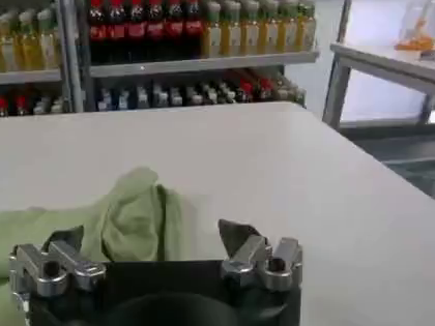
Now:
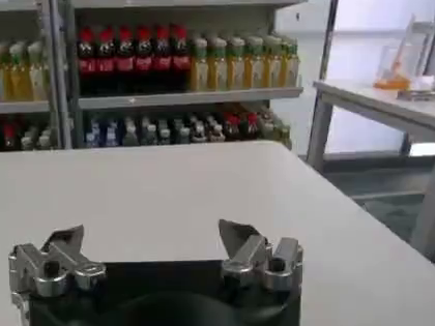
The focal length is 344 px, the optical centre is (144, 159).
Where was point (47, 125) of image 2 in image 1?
[59, 95]
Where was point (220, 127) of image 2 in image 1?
[233, 94]
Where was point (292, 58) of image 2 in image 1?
[309, 20]
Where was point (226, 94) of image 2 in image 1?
[240, 60]
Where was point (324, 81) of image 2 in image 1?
[342, 43]
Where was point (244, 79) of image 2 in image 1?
[259, 43]
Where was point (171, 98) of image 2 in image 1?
[183, 65]
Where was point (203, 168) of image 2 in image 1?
[218, 129]
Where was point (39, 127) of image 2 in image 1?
[51, 97]
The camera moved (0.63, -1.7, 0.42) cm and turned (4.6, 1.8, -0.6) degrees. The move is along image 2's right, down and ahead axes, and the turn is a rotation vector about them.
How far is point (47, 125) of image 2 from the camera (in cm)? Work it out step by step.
Same point in image 1: (59, 95)
Lens distortion: small
Corrected for the turn = (59, 95) rotated by (-4.6, -1.8, 0.6) degrees = (49, 122)
Shift in y = 122 - 125 = -3 px, too small to triangulate
Depth by eye ≈ 151.7 cm
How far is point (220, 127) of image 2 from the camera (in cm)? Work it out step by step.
Same point in image 1: (233, 94)
Lens distortion: small
Corrected for the turn = (233, 94) rotated by (-4.6, -1.8, 0.6) degrees = (221, 123)
Shift in y = 123 - 127 = -4 px, too small to triangulate
Depth by eye ≈ 140.0 cm
